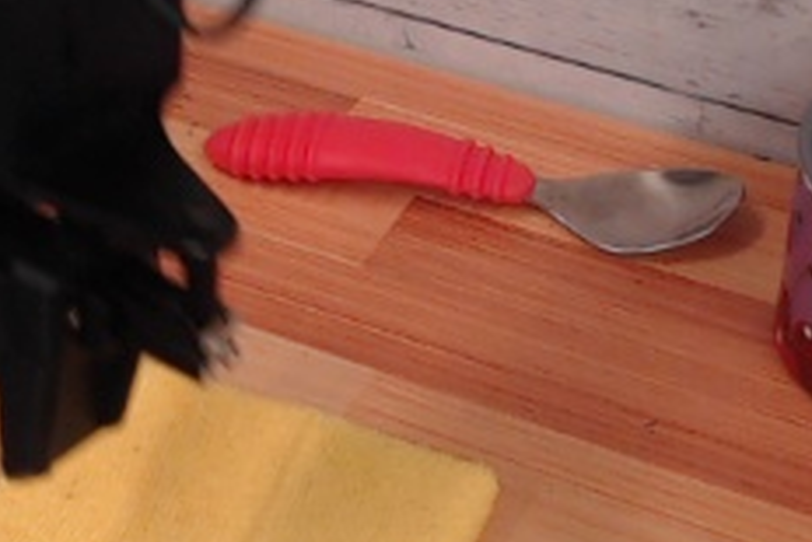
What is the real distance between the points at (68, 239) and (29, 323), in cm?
1.6
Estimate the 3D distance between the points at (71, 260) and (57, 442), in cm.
4.0
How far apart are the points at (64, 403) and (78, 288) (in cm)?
2.5
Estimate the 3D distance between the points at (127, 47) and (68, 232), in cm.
3.4
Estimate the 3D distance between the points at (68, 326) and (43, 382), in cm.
1.3
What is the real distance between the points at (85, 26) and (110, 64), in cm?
1.1
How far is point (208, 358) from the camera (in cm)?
35.9
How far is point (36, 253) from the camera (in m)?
0.36
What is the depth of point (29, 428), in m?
0.38
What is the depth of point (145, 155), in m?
0.36
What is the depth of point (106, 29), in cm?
35.7
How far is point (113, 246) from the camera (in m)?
0.36
